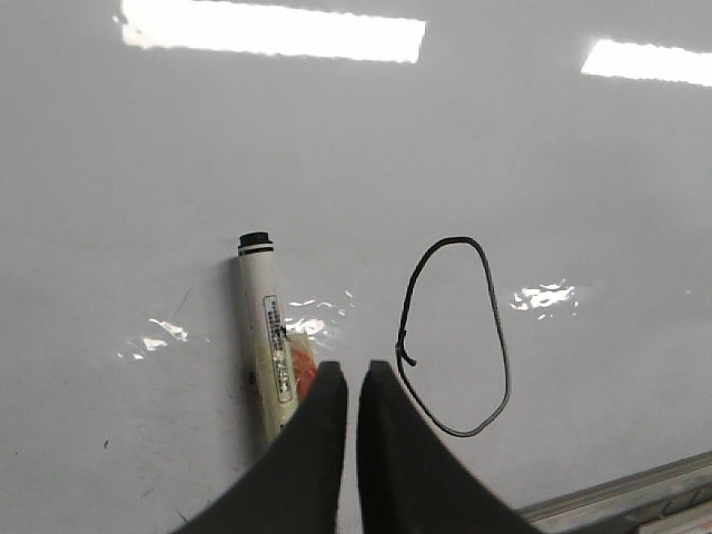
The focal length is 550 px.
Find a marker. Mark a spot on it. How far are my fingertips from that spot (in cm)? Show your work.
Where the fingertips would meet: pixel (354, 400), depth ≈ 11.6 cm
Marker: pixel (270, 355), depth ≈ 23.2 cm
Forward = object depth − fingertip depth = 23.2 − 11.6 = 11.6 cm
Right of the fingertips ≈ -3.6 cm
Down from the fingertips ≈ 1.4 cm
Straight-line distance = √(forward² + right² + down²) = √(11.6² + (-3.6)² + 1.4²) = 12.2 cm
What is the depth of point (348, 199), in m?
0.275
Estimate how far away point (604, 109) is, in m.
0.356
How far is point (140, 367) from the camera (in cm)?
22.8
